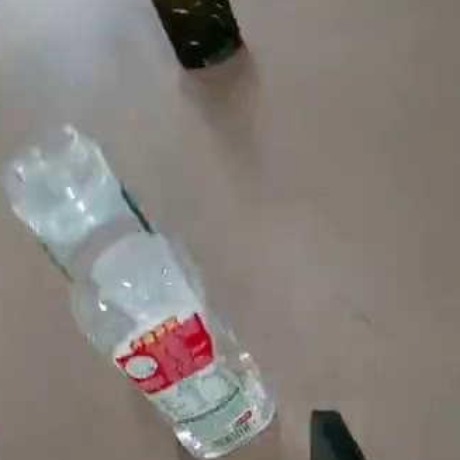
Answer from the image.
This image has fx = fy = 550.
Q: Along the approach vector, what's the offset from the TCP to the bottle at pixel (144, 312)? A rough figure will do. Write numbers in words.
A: Six centimetres
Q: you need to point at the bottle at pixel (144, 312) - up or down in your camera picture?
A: Up
